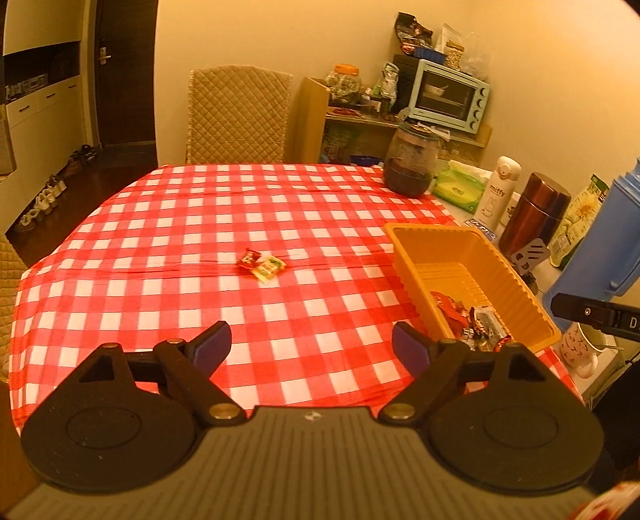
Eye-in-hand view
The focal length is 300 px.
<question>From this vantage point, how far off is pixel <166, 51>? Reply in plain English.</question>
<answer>About 103.5 cm from the camera.</answer>
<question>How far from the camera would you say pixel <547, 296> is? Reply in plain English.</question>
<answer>45.4 cm.</answer>
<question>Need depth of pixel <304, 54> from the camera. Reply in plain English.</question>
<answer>It's roughly 120.2 cm from the lens.</answer>
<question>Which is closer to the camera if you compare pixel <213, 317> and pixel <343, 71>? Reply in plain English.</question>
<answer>Pixel <213, 317> is closest.</answer>
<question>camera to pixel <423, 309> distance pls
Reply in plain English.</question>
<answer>Somewhere near 37.0 cm.</answer>
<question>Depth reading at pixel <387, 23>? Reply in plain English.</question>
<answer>The camera is 115.8 cm from pixel <387, 23>.</answer>
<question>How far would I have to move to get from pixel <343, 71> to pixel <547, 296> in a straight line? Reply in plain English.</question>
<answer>I get 120.4 cm.</answer>
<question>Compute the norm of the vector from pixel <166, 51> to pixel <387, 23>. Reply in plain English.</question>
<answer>Around 109.7 cm.</answer>
